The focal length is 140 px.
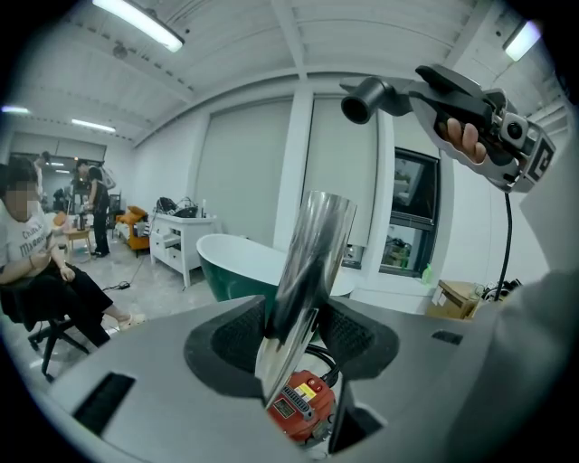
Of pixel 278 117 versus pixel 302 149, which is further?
pixel 278 117

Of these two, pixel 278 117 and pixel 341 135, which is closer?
pixel 341 135

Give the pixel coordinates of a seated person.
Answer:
(36,262)

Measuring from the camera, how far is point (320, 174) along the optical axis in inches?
55.92

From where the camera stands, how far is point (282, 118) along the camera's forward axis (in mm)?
1475

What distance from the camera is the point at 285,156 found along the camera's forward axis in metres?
1.355

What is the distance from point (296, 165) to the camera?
1.336 metres

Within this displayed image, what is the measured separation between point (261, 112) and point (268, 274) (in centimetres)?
209.3

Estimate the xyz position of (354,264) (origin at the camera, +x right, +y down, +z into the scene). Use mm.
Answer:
(733, 411, 1496)

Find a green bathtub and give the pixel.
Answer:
(237, 270)

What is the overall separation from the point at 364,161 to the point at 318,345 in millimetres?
1774

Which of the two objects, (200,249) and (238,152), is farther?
(238,152)

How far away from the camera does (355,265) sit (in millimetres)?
1476

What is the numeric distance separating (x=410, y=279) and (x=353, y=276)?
0.740m

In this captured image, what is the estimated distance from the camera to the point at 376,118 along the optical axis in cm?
117.3

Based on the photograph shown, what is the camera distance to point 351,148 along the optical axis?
130.5 cm

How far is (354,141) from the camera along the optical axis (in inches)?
50.70

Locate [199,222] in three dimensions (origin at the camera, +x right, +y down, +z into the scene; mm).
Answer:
(-1044, -77, 1373)

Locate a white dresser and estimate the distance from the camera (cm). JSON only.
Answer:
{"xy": [182, 237], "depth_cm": 120.0}

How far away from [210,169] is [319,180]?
1.626 m
